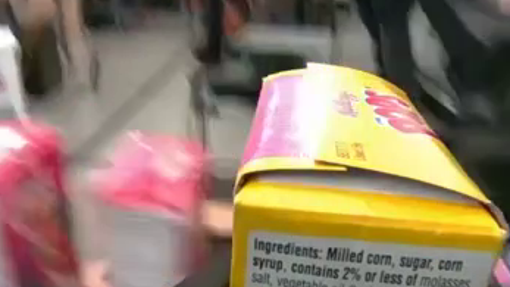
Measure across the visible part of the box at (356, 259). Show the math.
Physical size ~ 4.0 cm
Edges: (232, 253), (490, 267)
Size in the image = sqrt((490 - 232)**2 + (267 - 253)**2) = 258 px
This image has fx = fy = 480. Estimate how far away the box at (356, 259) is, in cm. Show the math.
Distance = focal length * physical size / size in the image = 480 * 4.0 / 258 = 7.4 cm
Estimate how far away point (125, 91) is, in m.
4.09
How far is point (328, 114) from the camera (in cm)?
9.5
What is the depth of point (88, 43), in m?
5.26
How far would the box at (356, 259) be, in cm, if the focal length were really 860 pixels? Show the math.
Distance = focal length * physical size / size in the image = 860 * 4.0 / 258 = 13.3 cm
